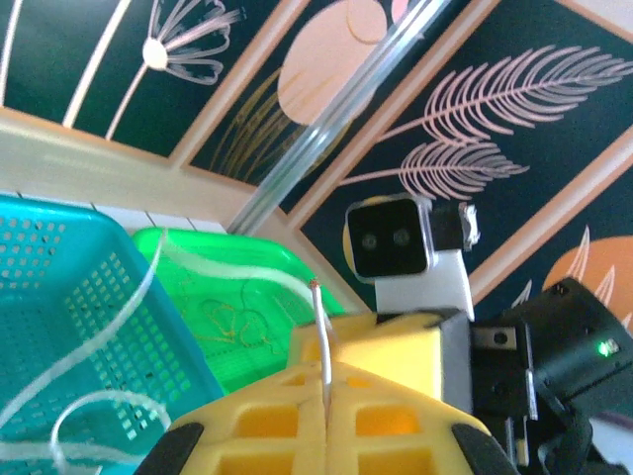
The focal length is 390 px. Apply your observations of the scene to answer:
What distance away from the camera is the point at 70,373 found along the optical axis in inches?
14.44

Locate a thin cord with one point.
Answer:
(323, 346)

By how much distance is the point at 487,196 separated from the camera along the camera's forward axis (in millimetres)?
688

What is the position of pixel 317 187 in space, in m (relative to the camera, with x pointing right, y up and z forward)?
(0.007, 0.111, 0.837)

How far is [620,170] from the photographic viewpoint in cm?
60.4

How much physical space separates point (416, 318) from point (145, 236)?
385 mm

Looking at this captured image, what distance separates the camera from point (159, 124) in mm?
569

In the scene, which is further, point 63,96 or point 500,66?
point 500,66

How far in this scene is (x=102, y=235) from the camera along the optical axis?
0.404 metres

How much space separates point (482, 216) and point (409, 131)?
0.212 metres

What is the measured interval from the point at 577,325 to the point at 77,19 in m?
0.520

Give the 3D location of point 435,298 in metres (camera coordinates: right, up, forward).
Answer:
(0.058, -0.028, 0.186)

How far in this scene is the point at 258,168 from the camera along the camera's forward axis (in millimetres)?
807

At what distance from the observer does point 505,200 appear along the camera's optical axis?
67.4 centimetres

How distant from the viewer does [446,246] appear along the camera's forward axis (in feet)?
0.632

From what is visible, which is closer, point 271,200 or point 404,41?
point 404,41

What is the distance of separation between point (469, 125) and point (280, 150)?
36.7 cm

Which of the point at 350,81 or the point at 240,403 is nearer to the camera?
the point at 240,403
